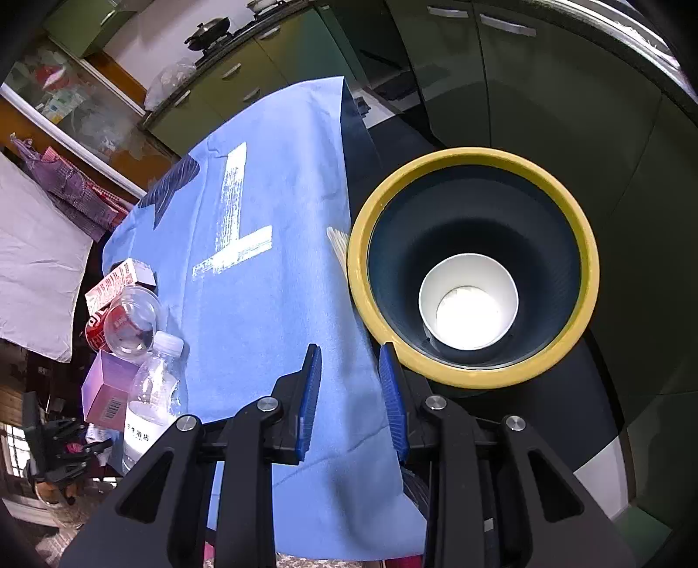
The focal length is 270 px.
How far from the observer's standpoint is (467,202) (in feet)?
0.924

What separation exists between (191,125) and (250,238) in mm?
1671

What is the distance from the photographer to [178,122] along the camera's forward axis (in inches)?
47.40

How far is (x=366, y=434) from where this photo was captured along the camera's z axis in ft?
0.539

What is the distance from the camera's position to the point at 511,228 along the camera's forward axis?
0.865 ft

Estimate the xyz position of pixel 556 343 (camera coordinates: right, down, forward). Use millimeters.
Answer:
(157, 41, 153)

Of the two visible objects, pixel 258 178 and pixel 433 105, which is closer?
pixel 258 178

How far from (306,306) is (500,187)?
0.780ft

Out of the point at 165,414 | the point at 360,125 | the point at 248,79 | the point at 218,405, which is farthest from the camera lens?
the point at 248,79

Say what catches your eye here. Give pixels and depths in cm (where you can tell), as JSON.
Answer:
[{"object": "yellow-rimmed bin", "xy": [473, 380], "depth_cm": 16.9}, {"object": "water bottle", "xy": [151, 393]}, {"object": "white paper cup", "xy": [469, 302], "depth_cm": 34.8}]

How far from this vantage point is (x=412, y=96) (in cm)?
123.9

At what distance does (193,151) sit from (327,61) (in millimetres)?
1430

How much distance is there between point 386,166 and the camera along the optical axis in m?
1.136

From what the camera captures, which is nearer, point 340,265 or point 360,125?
point 340,265

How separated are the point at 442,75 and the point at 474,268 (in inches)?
26.40

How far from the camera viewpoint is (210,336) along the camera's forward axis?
22.9 cm

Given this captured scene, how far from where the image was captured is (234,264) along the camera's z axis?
245 millimetres

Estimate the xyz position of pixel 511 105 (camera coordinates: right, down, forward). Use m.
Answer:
(0.371, -0.411, 0.414)
